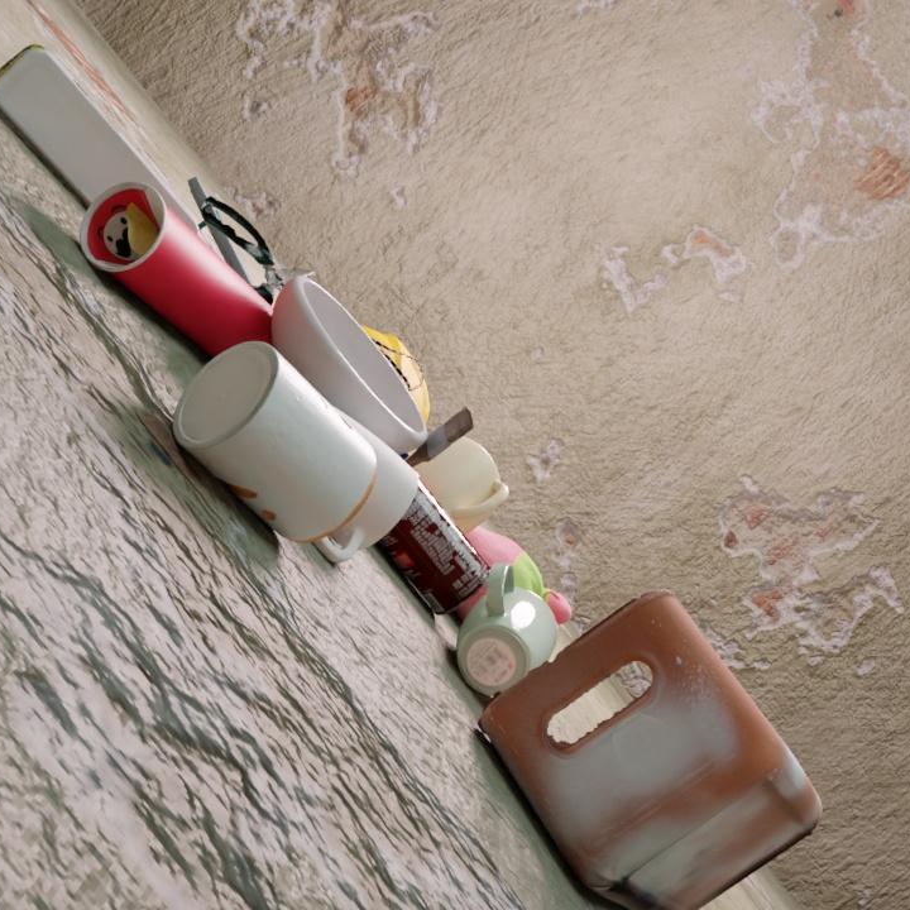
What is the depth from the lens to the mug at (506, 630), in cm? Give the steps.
Edges: (463, 679), (547, 603)
Physical span across the line of sight ≈ 9.9 cm
Apparent span = sqrt((547 - 463)^2 + (679 - 603)^2) = 113 px
Focal length ≈ 1160 px
Depth = focal length * physical span / apparent span = 1160 * 9.9 / 113 = 101.6 cm
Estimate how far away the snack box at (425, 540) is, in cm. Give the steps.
Edges: (404, 513), (473, 597)
Physical span across the line of sight ≈ 10.2 cm
Apparent span = sqrt((473 - 404)^2 + (597 - 513)^2) = 109 px
Depth = focal length * physical span / apparent span = 1160 * 10.2 / 109 = 108.6 cm
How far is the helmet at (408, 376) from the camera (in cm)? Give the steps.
Edges: (363, 325), (427, 423)
Physical span across the line of sight ≈ 14.8 cm
Apparent span = sqrt((427 - 363)^2 + (423 - 325)^2) = 117 px
Depth = focal length * physical span / apparent span = 1160 * 14.8 / 117 = 146.7 cm
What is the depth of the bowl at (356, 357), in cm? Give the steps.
Edges: (278, 294), (424, 441)
Physical span across the line of sight ≈ 17.5 cm
Apparent span = sqrt((424 - 278)^2 + (441 - 294)^2) = 207 px
Depth = focal length * physical span / apparent span = 1160 * 17.5 / 207 = 98.1 cm
